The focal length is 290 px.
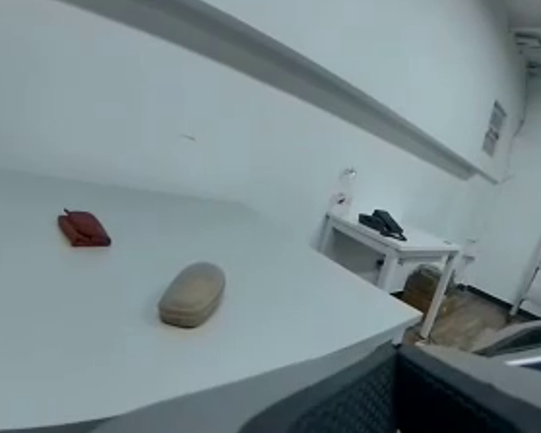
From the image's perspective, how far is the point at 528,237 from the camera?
234.6 cm

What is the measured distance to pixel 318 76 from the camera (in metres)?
1.42

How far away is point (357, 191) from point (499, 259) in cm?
228.4

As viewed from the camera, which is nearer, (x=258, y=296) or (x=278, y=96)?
(x=258, y=296)

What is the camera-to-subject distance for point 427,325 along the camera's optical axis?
5.995 ft

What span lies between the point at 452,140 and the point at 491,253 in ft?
5.74

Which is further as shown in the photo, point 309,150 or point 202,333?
point 309,150

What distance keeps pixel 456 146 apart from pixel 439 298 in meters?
1.25

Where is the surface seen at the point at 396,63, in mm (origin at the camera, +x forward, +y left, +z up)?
(1449, -651, 895)

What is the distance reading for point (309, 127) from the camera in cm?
150.1

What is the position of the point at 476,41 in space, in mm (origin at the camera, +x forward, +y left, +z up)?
(1732, -1515, 1476)

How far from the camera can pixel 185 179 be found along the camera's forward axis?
131.2 centimetres

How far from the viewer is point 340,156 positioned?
164.3 cm

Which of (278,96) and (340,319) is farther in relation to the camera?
(278,96)

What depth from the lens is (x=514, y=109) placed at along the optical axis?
2.41m

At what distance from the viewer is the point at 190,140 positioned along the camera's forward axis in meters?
1.27

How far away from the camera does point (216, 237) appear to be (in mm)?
891

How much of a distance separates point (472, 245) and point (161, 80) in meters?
3.31

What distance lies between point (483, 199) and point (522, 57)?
1809 millimetres

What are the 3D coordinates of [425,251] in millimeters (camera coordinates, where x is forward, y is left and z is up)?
(1413, -811, -199)

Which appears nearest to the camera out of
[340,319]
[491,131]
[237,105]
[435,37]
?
[340,319]

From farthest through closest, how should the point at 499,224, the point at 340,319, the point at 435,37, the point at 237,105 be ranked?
1. the point at 499,224
2. the point at 435,37
3. the point at 237,105
4. the point at 340,319

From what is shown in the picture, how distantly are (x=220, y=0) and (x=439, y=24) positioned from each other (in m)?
1.44
